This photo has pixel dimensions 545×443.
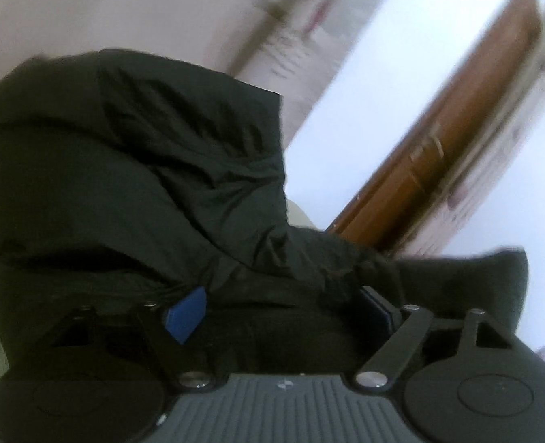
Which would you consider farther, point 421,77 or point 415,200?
point 415,200

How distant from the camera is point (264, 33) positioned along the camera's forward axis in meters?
0.492

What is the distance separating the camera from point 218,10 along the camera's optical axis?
42.6cm

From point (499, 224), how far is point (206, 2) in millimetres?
1526

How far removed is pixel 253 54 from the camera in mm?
510

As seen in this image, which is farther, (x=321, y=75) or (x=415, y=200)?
(x=415, y=200)

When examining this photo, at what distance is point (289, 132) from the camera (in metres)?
0.700

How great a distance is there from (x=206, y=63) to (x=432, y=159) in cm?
83.6

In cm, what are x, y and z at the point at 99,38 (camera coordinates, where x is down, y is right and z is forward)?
(-28.9, -27.6, 35.6)

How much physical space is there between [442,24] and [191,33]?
0.682m

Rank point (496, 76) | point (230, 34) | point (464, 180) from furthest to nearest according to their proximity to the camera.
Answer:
point (464, 180) > point (496, 76) > point (230, 34)

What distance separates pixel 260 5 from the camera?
44.9 centimetres

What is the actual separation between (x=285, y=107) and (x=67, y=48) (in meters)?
0.460

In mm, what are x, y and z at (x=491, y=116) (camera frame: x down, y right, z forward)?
(-413, 845, 896)

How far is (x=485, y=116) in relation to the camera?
88.9 cm

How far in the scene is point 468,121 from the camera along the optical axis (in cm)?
87.7

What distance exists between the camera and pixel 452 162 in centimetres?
101.2

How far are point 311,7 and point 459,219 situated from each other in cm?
120.1

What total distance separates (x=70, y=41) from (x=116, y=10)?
85 mm

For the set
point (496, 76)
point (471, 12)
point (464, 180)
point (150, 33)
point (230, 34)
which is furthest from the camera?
point (464, 180)

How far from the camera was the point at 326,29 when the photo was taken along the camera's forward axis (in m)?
0.509

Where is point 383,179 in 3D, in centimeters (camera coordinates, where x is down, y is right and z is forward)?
(-14.0, 36.8, 94.6)
